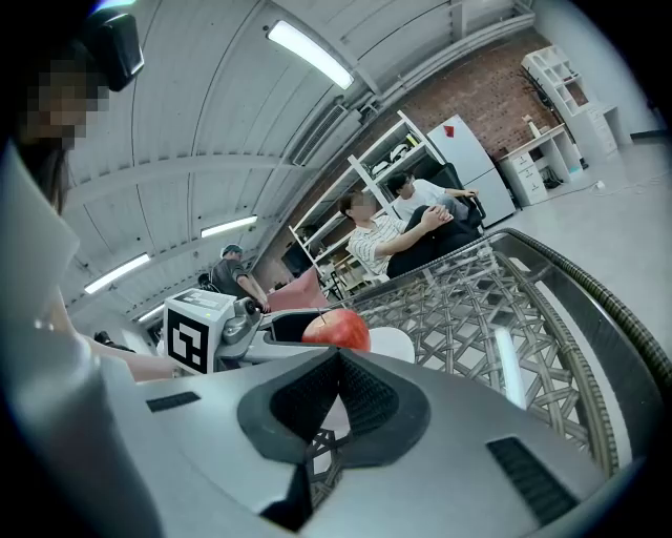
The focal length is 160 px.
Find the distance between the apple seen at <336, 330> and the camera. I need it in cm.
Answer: about 16 cm
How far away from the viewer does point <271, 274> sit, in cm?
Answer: about 489 cm
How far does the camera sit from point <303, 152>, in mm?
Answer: about 2319 mm
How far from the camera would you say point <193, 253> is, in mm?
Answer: about 2932 mm
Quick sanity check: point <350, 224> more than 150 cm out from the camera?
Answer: yes
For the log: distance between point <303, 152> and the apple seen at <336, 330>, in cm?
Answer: about 304 cm
